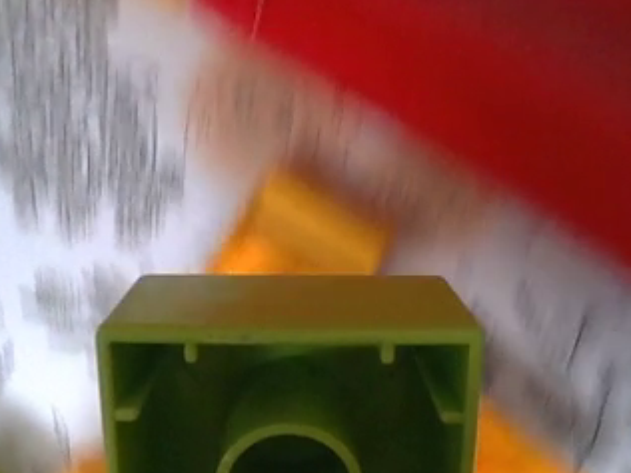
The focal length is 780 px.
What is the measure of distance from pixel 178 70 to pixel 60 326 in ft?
0.227

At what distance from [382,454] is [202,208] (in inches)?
4.89

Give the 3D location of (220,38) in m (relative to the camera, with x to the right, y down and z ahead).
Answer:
(-0.023, -0.047, 0.191)

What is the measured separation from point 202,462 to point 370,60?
9.9 centimetres

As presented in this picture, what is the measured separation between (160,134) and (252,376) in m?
0.129

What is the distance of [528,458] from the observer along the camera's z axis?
16.4 centimetres

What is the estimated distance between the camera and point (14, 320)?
191mm

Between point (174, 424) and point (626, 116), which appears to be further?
point (626, 116)

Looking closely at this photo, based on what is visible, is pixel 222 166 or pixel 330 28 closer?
pixel 330 28

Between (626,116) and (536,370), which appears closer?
(626,116)

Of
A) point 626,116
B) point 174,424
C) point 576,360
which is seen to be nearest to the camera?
point 174,424

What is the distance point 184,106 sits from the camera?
0.626ft

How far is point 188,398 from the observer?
0.238 feet

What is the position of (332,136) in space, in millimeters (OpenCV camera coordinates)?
(4, -23, 189)

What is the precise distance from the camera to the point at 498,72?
0.472 feet

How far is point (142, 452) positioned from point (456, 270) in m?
0.129

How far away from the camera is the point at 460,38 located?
14.3 cm

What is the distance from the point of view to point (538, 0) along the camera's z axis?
18.6cm

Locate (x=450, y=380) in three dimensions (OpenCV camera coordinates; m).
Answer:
(0.011, 0.012, 0.065)

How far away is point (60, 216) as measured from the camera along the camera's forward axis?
0.191 metres

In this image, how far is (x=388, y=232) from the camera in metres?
0.187

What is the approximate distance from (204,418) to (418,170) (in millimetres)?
124

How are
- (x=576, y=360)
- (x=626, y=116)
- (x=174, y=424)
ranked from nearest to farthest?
(x=174, y=424)
(x=626, y=116)
(x=576, y=360)
